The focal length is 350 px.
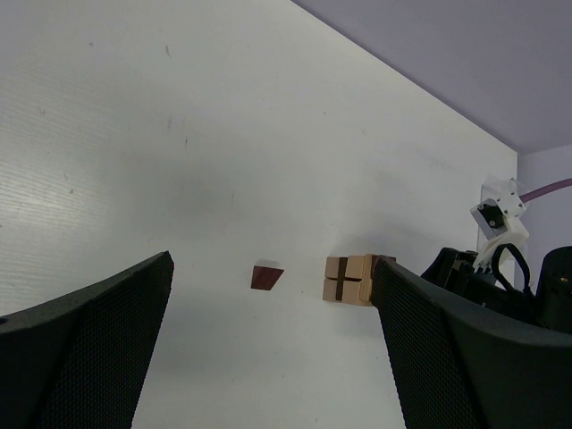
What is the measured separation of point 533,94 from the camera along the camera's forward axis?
25.46 inches

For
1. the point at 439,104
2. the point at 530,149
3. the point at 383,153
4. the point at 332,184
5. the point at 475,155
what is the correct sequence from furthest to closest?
the point at 530,149
the point at 475,155
the point at 439,104
the point at 383,153
the point at 332,184

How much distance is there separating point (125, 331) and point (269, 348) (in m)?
0.373

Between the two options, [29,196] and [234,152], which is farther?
[234,152]

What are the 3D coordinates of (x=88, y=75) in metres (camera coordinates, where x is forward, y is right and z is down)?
(0.363, -0.206, -0.148)

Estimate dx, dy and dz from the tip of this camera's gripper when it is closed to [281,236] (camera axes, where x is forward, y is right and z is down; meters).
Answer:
(0.327, 0.002, 0.009)

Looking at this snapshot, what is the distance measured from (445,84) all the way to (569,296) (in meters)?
0.518

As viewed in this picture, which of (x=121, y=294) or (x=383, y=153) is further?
(x=383, y=153)

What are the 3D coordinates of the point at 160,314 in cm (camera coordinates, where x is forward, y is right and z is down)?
(13.6, -4.9, 3.8)

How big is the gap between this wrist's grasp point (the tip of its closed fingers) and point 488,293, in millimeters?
272

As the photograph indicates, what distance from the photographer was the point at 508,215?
0.330 m

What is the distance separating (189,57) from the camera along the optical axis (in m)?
0.424

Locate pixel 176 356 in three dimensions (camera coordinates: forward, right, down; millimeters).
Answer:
(390, -121, 156)

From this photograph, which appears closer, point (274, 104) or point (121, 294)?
point (121, 294)

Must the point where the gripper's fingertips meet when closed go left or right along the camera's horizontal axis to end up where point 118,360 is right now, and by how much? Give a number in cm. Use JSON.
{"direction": "left", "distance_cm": 4.3}

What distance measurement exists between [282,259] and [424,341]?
38.3cm

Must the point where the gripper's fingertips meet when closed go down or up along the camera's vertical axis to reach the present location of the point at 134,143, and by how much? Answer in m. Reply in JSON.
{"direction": "up", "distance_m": 0.098}

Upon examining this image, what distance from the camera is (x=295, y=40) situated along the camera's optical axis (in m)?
0.513

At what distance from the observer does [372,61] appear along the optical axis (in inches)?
23.60

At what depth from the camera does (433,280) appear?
355 millimetres

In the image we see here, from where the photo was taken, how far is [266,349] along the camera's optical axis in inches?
17.73

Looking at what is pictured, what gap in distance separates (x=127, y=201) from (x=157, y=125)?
0.309ft

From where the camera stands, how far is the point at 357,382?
0.529 meters

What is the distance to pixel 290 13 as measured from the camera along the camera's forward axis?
51.2 centimetres

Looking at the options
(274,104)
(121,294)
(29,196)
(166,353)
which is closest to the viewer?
(121,294)

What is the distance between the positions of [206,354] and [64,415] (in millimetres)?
350

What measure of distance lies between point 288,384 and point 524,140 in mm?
774
